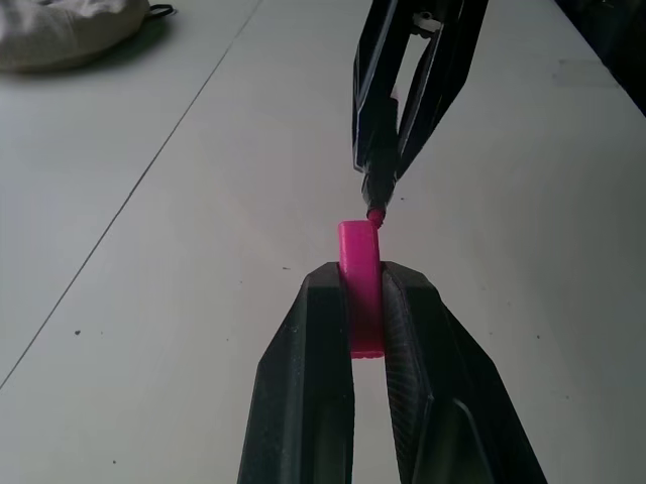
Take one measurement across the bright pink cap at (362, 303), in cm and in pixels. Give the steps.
Real size ≈ 3.3 cm
Edge pixels: (356, 221), (367, 357)
Size in pixels = √((367 - 356)² + (357 - 221)²) = 136 px
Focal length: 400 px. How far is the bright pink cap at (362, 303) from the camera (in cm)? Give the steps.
Distance from the camera = focal length × real size / size in pixels = 400 × 3.3 / 136 = 9.7 cm
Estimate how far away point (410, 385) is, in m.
0.066
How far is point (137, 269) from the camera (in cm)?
23.1
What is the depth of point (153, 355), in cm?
19.4
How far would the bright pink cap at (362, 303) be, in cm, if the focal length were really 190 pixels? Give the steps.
Distance from the camera = focal length × real size / size in pixels = 190 × 3.3 / 136 = 4.6 cm
